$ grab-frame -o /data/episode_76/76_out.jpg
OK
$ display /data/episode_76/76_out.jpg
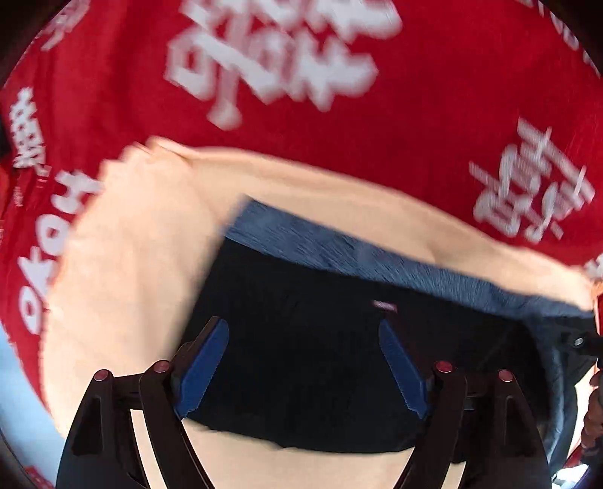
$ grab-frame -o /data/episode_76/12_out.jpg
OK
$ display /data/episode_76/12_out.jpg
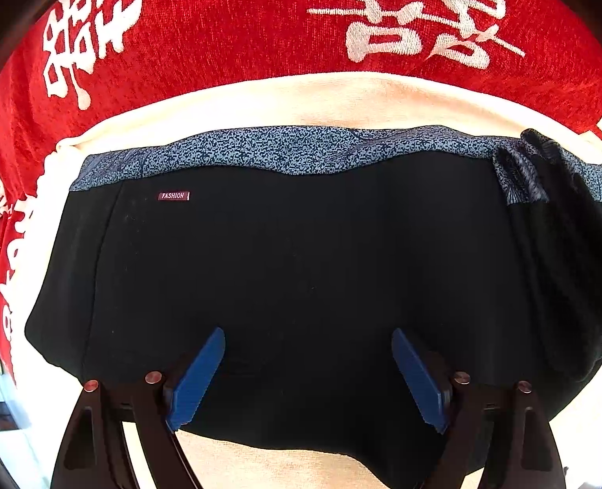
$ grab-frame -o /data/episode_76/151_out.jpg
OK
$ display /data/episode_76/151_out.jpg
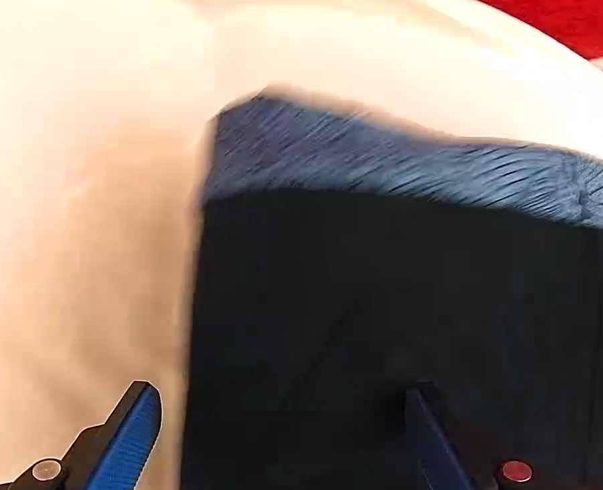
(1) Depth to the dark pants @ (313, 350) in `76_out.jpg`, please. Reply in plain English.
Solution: Somewhere near 19.7 centimeters.
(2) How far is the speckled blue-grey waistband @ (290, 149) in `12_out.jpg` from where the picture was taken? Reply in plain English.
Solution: The camera is 14.3 centimeters from the speckled blue-grey waistband @ (290, 149) in `12_out.jpg`.
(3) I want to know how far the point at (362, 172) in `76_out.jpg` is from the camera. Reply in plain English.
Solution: The camera is 25.9 centimeters from the point at (362, 172) in `76_out.jpg`.
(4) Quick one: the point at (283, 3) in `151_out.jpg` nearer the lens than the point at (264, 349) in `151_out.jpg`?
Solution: no
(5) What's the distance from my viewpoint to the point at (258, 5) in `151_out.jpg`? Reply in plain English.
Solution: Roughly 24.0 centimeters from the viewpoint.
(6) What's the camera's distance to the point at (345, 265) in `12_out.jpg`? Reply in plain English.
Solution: About 12.2 centimeters.
